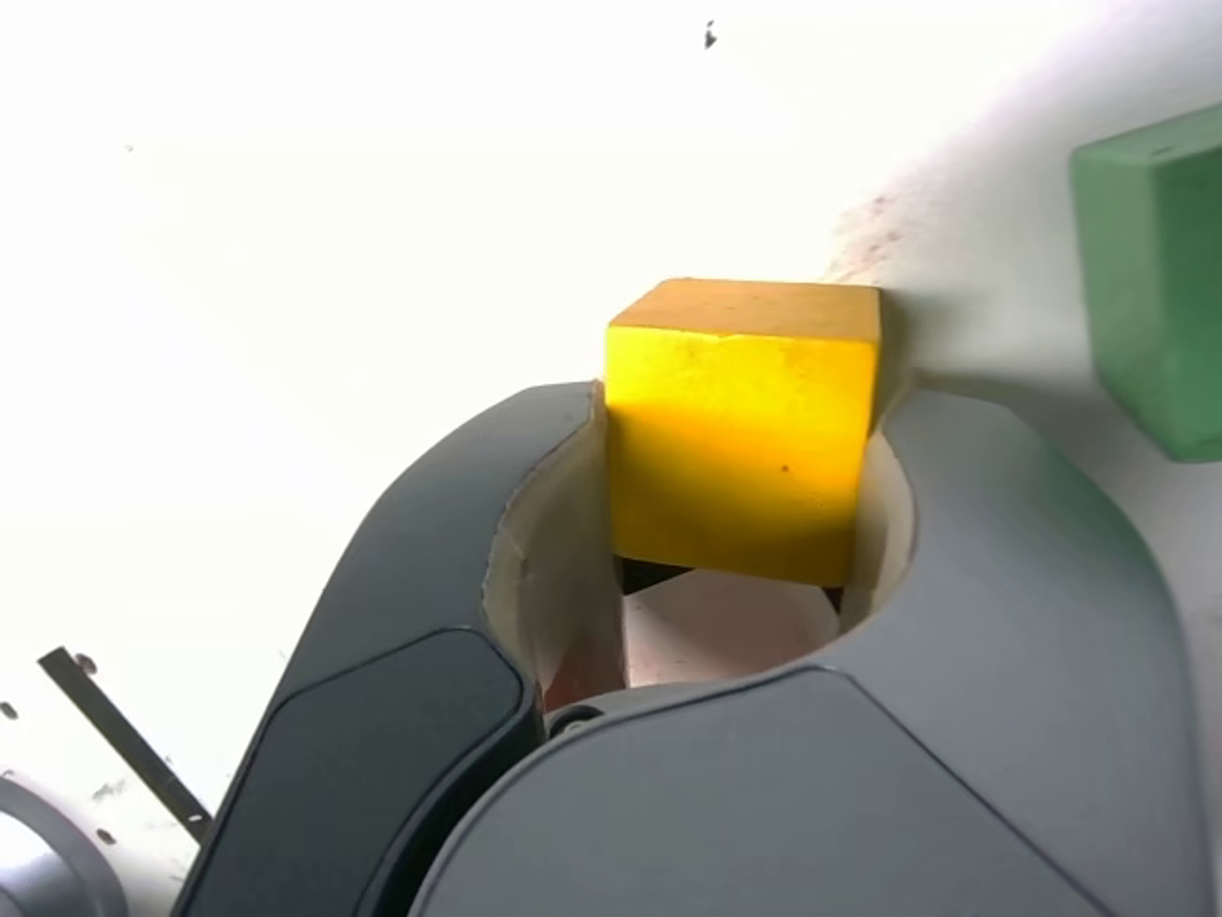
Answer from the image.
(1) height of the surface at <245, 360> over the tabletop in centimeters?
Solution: 0.0 cm
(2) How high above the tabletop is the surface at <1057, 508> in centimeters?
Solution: 6.5 cm
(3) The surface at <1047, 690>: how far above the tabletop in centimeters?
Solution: 9.1 cm
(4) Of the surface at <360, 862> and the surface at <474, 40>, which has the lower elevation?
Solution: The surface at <474, 40>
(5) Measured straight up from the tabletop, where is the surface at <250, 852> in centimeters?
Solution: 11.5 cm
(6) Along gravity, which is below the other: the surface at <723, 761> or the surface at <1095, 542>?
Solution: The surface at <1095, 542>
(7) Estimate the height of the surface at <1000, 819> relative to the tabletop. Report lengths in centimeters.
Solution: 10.3 cm
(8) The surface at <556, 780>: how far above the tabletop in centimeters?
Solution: 10.6 cm
